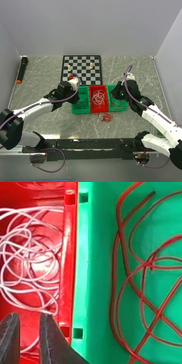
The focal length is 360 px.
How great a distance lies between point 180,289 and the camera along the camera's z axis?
29.3cm

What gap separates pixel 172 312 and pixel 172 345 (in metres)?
0.025

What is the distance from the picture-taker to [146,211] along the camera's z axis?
30.5 centimetres

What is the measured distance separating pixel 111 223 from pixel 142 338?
0.090m

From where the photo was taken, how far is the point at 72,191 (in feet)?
0.803

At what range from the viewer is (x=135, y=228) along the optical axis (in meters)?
0.298

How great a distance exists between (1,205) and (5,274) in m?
0.065

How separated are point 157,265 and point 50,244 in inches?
3.78

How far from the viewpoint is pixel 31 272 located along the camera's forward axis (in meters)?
0.328

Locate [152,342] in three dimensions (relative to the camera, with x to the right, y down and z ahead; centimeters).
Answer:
(4.7, 5.5, 29.3)

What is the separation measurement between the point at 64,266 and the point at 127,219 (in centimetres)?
7.8

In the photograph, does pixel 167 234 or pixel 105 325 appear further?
pixel 167 234

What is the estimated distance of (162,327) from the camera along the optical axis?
11.54 inches

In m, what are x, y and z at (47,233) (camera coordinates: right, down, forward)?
(-0.040, -0.036, 0.328)

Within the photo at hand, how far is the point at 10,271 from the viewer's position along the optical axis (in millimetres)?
324

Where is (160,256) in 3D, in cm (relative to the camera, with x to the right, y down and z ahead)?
(5.4, -1.3, 30.0)

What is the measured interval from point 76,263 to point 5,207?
131 millimetres

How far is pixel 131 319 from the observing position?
0.976ft

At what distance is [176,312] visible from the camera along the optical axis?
292 millimetres
